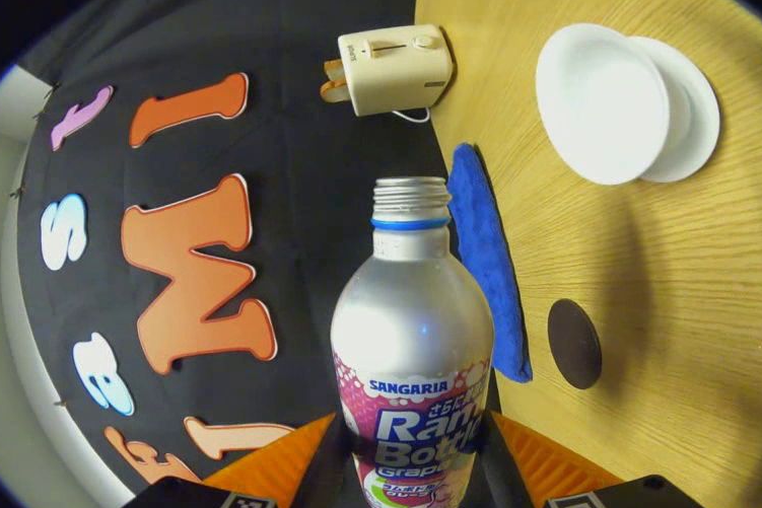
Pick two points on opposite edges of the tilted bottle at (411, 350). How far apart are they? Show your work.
Physical span ≈ 5.2 cm
Opposite edges: (333, 359), (493, 341)
Span in pixels = √((493 − 333)² + (359 − 341)²) = 161 px
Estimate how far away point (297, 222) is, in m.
0.48
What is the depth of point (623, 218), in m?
0.16
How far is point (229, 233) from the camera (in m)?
0.46
